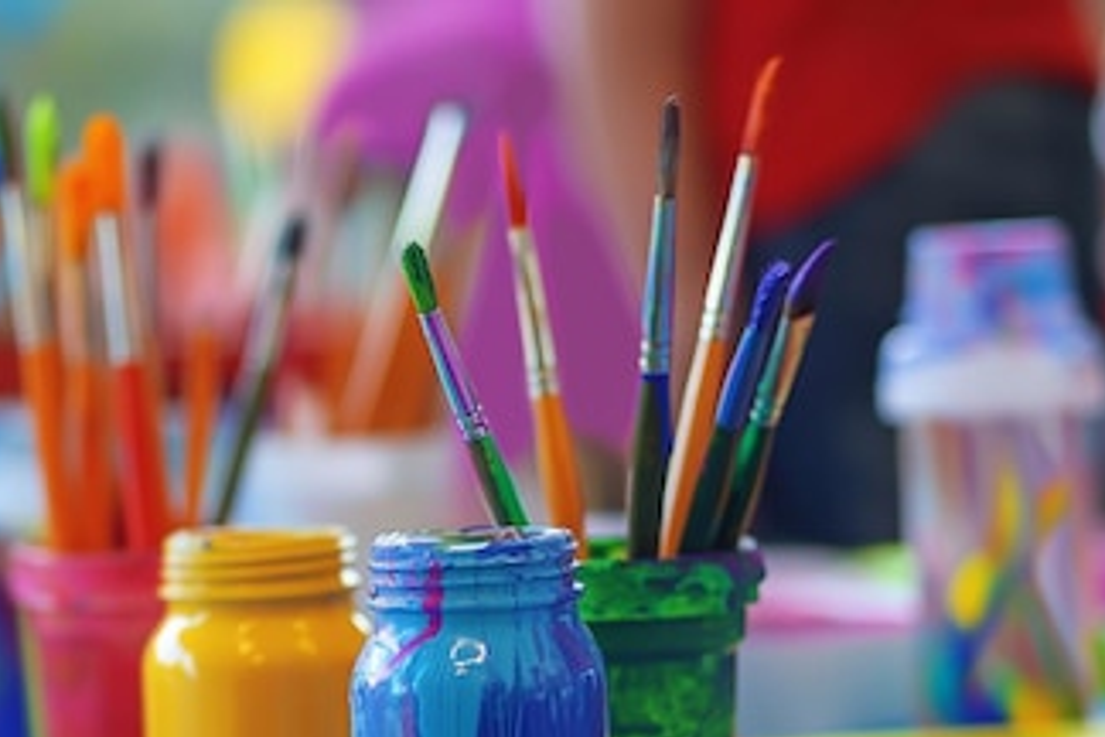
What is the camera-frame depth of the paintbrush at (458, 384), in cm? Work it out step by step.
Edges: (404, 245), (514, 528)
Real size across the line of sight: about 9.1 cm
Size in the image = sqrt((514 - 404)^2 + (528 - 245)^2) = 304 px
Focal length: about 2310 px
Distance = focal length * real size / size in the image = 2310 * 9.1 / 304 = 69.1 cm
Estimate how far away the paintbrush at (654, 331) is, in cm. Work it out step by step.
Edges: (677, 97), (642, 561)
Real size across the line of sight: about 14.1 cm
Size in the image = sqrt((677 - 642)^2 + (561 - 97)^2) = 465 px
Distance = focal length * real size / size in the image = 2310 * 14.1 / 465 = 70.0 cm
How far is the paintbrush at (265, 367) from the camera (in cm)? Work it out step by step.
Edges: (295, 211), (224, 525)
Real size across the line of sight: about 12.4 cm
Size in the image = sqrt((295 - 224)^2 + (525 - 211)^2) = 322 px
Distance = focal length * real size / size in the image = 2310 * 12.4 / 322 = 89.0 cm
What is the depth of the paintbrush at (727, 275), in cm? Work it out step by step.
Edges: (774, 55), (665, 557)
Real size across the line of sight: about 15.8 cm
Size in the image = sqrt((774 - 665)^2 + (557 - 55)^2) = 514 px
Distance = focal length * real size / size in the image = 2310 * 15.8 / 514 = 71.0 cm
